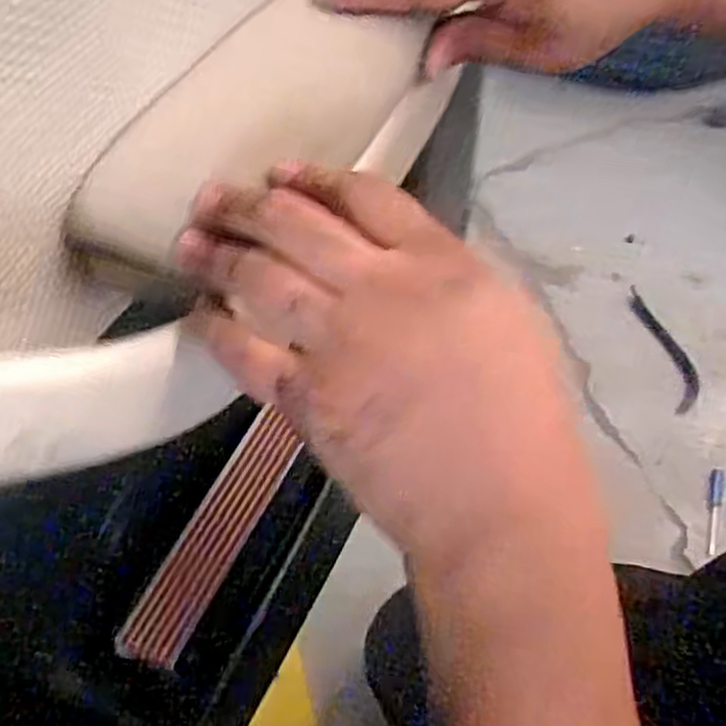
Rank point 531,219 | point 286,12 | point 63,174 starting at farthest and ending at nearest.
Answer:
point 531,219, point 286,12, point 63,174

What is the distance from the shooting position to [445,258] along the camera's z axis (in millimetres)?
266

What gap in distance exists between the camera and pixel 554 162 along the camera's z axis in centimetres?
148.5

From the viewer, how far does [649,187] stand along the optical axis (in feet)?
4.73

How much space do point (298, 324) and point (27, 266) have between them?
12.1 cm

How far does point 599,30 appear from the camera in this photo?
15.15 inches

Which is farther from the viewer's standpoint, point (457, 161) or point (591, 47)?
point (457, 161)

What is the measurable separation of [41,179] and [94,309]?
2.64 inches

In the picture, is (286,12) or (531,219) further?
(531,219)

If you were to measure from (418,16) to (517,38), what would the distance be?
5.0 centimetres

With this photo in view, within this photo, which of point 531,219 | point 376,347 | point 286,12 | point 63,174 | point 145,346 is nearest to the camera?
point 376,347

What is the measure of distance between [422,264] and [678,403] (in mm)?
1023

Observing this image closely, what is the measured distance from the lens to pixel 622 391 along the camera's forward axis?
1.19 meters

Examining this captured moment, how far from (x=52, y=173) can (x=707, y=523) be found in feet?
3.22

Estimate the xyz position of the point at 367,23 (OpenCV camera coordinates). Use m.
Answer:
(0.002, -0.162, 0.379)

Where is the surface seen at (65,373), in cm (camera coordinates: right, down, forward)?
(-9.0, 0.3, 24.3)

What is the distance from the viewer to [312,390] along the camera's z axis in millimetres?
247

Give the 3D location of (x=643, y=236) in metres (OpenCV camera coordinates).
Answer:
(0.487, -0.219, 1.383)

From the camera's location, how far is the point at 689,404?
3.858 ft

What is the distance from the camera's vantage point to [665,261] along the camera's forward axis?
4.423 feet

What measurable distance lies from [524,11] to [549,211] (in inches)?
43.09

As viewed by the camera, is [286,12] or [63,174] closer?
[63,174]

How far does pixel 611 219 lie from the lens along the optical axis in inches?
55.34
